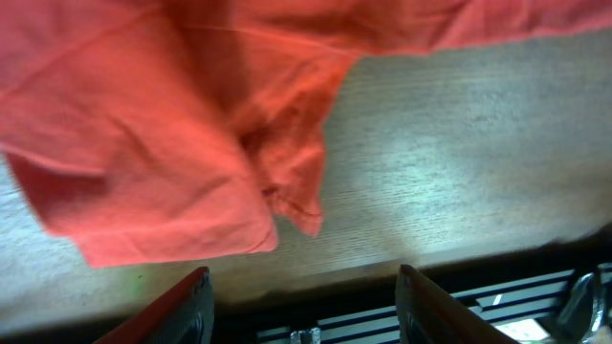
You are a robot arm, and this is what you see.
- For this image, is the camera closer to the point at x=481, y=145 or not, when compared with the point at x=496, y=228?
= yes
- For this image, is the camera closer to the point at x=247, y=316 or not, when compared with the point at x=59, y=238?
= no
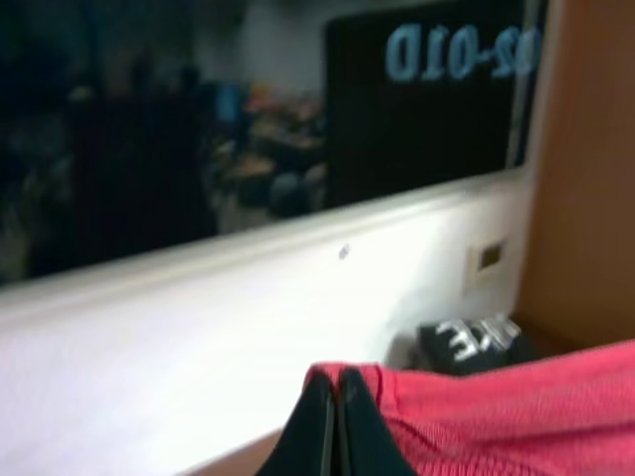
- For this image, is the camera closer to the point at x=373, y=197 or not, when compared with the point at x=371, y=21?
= no
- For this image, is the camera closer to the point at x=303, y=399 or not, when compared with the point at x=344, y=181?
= yes
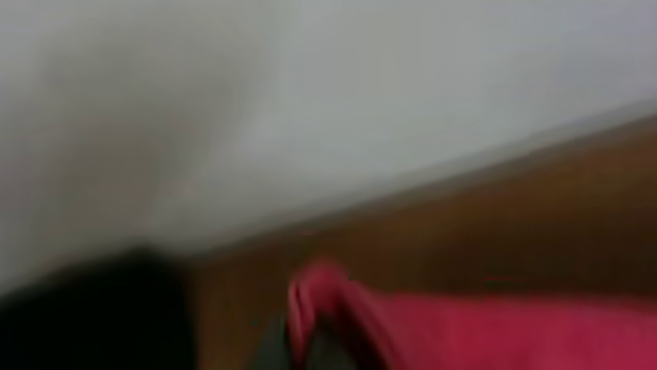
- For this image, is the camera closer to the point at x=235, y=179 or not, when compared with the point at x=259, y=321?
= yes
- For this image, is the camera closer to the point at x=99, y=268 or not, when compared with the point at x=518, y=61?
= no
